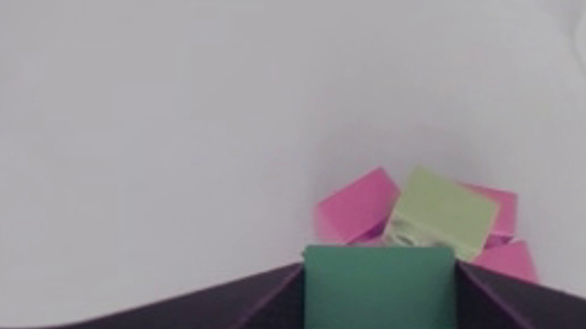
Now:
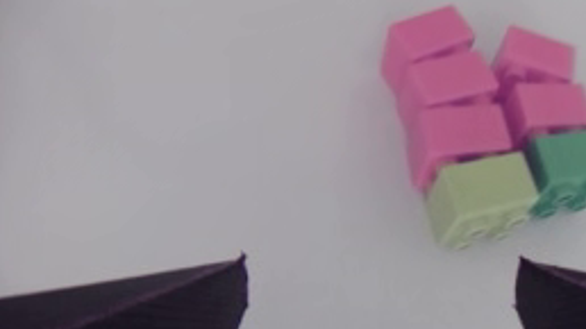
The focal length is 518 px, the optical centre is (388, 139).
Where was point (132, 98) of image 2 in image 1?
[73, 278]
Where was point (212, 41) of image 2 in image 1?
[139, 207]
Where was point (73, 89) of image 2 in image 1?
[15, 267]
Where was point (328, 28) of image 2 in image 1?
[255, 179]
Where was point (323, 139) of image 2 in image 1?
hidden
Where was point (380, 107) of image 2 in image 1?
hidden
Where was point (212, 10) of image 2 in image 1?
[134, 166]
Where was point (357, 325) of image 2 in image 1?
out of view
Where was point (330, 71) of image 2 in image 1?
[262, 232]
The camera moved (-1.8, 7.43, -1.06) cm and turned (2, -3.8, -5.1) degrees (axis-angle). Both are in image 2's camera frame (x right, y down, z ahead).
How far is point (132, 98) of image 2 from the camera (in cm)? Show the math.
Same point in image 1: (73, 278)
Lens distortion: too large to triangulate
Depth ≈ 20.9 cm
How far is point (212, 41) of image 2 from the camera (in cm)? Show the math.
Same point in image 1: (139, 207)
Lens distortion: too large to triangulate
Depth ≈ 22.9 cm
